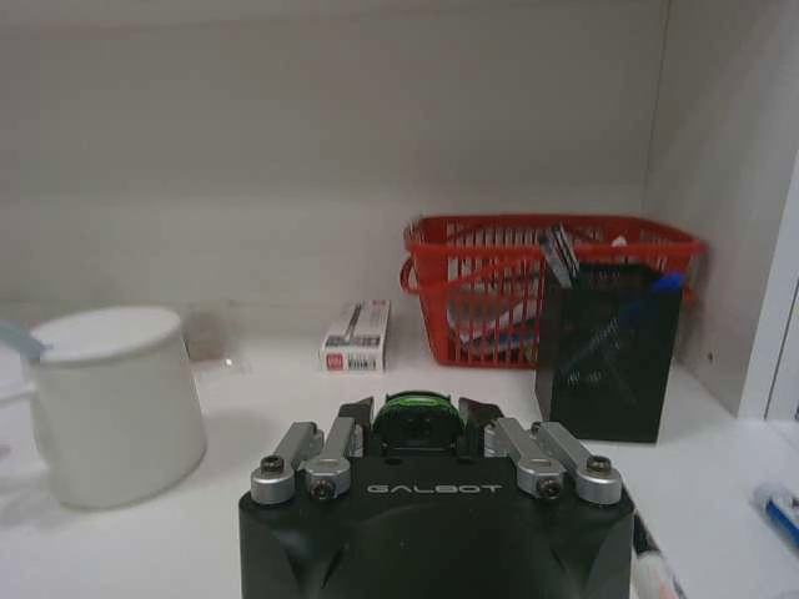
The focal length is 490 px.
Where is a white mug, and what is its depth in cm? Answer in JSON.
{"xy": [111, 402], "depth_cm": 26.2}
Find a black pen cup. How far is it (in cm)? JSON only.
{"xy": [607, 351], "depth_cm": 30.8}
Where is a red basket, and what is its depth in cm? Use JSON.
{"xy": [499, 293], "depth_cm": 40.2}
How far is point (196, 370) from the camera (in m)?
0.428
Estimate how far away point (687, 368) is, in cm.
42.7
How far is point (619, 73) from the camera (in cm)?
49.8
